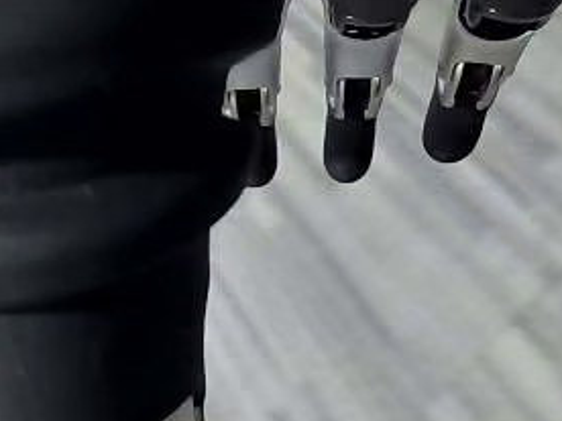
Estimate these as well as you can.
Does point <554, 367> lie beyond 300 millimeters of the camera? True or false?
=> true
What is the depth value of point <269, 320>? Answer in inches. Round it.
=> 35 inches
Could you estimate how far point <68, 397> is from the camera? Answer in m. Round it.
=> 0.06 meters
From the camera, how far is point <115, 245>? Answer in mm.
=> 58 millimeters
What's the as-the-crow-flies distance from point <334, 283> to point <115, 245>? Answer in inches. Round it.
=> 31 inches
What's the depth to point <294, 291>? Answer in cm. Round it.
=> 87 centimeters
